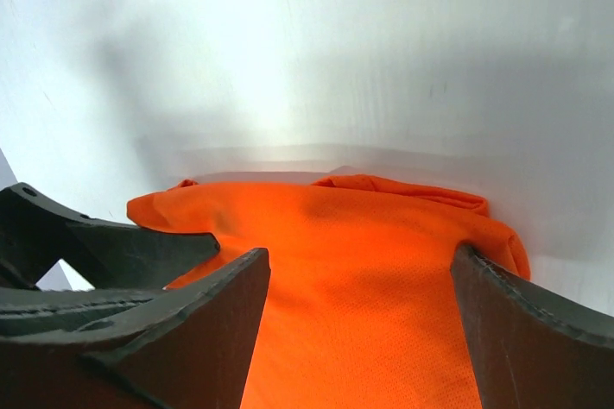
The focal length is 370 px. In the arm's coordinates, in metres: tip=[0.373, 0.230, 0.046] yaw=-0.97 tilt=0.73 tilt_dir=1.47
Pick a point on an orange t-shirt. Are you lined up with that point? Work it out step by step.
Orange t-shirt: at (357, 285)
Going straight down, the gripper lands at: (380, 235)
Gap right in the picture ≈ -0.010 m
Gap up in the picture ≈ -0.029 m
Picture right, in the arm's axes = (cos(yaw), sin(yaw)) = (cos(-0.97), sin(-0.97)) = (0.565, -0.825)
Picture up, in the arm's axes = (-sin(yaw), cos(yaw)) = (0.825, 0.565)
Move = gap right × picture right + gap up × picture up = -0.010 × (0.565, -0.825) + (-0.029) × (0.825, 0.565) = (-0.030, -0.008) m
Target = tip + move = (0.373, 0.230) + (-0.030, -0.008) = (0.343, 0.222) m
Length of the move = √((-0.030)² + (-0.008)²) = 0.031 m
Lined up (within 0.02 m)? 0.031 ≥ 0.02, so no
